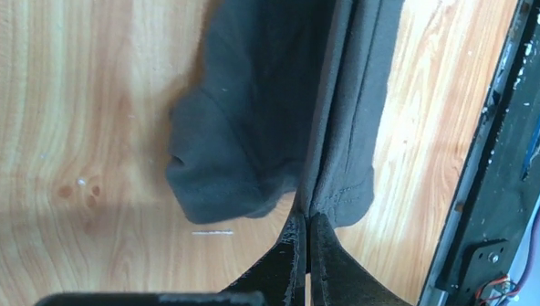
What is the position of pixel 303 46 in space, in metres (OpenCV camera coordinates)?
(0.016, -0.050, 0.187)

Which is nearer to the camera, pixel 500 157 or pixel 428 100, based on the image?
pixel 428 100

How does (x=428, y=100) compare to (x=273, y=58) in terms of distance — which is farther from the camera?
(x=428, y=100)

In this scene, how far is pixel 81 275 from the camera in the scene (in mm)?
184

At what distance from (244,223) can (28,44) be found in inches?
4.95

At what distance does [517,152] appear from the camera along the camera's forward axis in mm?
344

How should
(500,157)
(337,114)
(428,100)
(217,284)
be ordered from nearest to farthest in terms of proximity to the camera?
(337,114) → (217,284) → (428,100) → (500,157)

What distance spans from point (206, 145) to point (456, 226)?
27.3cm

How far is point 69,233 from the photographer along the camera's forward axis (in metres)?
0.176

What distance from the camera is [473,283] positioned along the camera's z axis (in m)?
0.379

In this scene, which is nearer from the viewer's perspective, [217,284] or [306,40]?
[306,40]

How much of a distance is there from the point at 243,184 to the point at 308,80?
59mm

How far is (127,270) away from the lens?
194 millimetres

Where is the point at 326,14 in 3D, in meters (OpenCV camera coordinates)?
(0.026, -0.064, 0.185)

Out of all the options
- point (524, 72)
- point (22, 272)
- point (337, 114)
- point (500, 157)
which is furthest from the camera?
point (500, 157)

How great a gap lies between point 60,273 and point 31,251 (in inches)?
0.64

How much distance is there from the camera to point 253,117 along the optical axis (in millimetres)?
190

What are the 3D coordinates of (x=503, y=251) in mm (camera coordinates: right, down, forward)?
(245, 103, 384)

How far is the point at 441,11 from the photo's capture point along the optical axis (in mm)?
241

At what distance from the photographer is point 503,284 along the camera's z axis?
0.410 meters

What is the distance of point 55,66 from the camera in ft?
0.505

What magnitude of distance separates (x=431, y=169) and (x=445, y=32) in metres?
0.100

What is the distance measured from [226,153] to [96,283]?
0.280 feet
